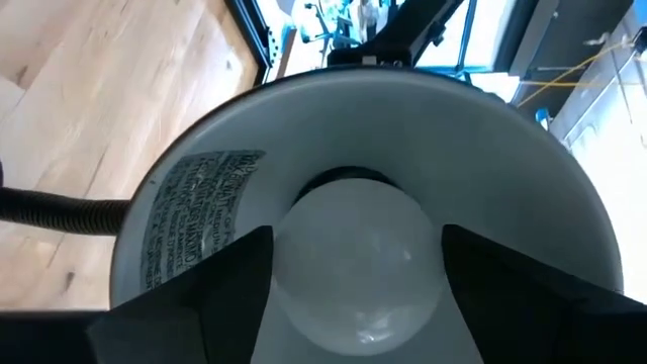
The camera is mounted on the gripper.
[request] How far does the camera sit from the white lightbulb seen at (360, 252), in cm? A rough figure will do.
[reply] approximately 11 cm
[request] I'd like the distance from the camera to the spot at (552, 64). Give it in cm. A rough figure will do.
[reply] approximately 337 cm
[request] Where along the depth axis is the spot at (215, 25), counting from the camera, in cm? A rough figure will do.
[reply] approximately 55 cm
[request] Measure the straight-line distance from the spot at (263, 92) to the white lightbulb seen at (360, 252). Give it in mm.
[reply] approximately 57 mm
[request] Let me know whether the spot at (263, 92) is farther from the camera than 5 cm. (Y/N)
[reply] Y
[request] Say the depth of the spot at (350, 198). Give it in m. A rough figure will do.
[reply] approximately 0.11 m
